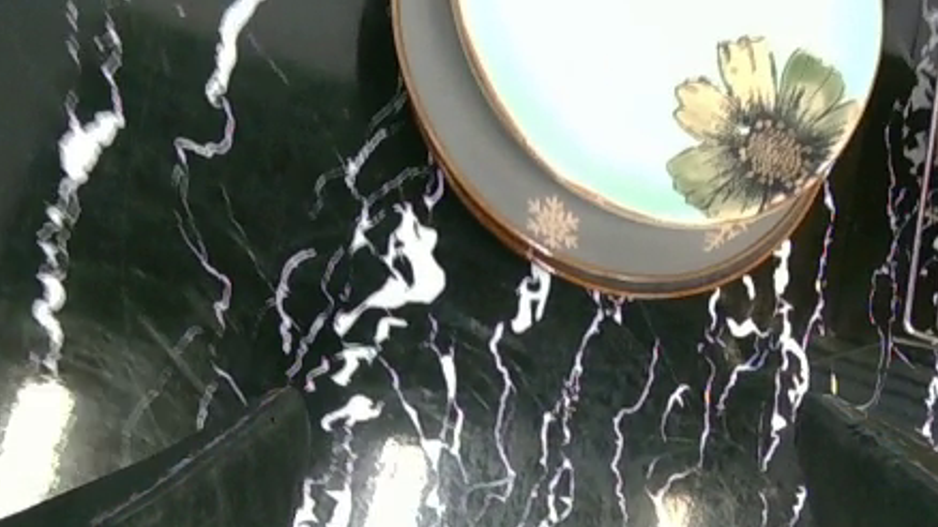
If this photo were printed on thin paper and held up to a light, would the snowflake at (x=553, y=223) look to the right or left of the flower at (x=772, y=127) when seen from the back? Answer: right
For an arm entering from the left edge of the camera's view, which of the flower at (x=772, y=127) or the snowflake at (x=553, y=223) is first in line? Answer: the snowflake
